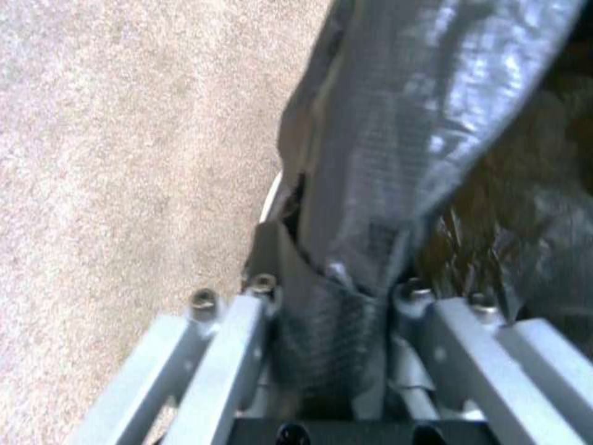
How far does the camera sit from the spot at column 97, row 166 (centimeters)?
28.1
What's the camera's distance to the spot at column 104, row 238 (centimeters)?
28.5
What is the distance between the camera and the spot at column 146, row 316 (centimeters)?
29.6
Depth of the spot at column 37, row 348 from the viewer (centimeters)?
27.4
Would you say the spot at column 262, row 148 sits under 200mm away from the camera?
No
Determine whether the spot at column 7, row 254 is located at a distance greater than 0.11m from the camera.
Yes
